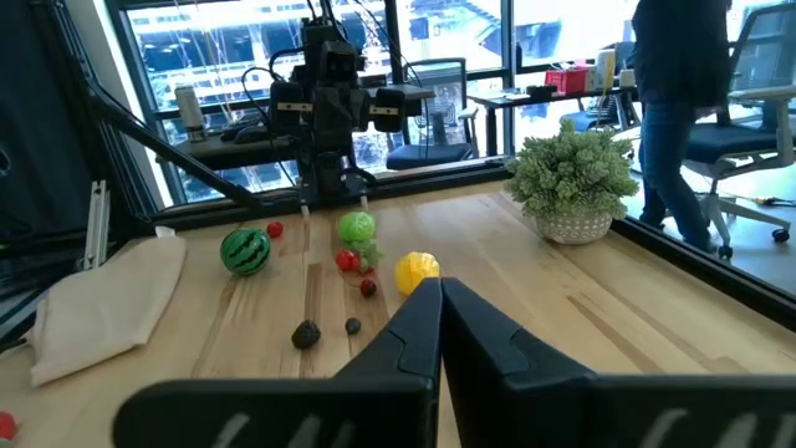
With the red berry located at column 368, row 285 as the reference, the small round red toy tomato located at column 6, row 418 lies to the left in the picture.
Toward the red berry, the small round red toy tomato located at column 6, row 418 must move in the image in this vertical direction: up.
